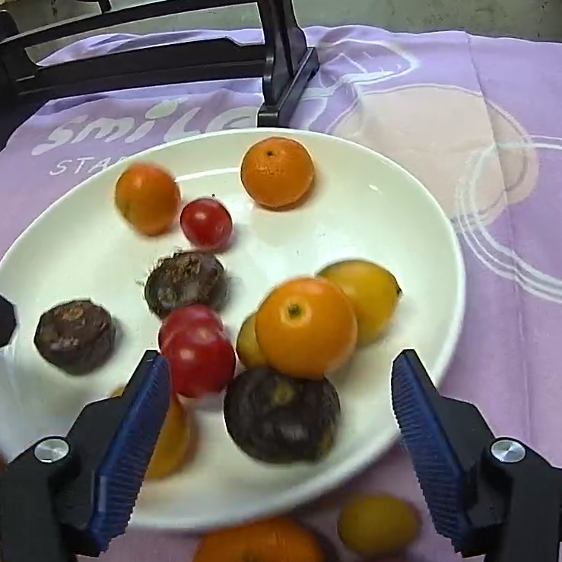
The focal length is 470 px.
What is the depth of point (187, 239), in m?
0.282
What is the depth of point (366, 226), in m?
0.259
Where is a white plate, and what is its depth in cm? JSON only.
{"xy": [366, 207], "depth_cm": 26.5}
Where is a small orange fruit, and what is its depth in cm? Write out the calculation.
Location: (277, 166)
Edge pixels: (240, 173), (314, 173)
Size in pixels = 314 - 240 = 74 px
Real size ~ 4.5 cm
Distance = focal length * real size / size in pixels = 470 * 4.5 / 74 = 28.6 cm
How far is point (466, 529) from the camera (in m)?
0.062
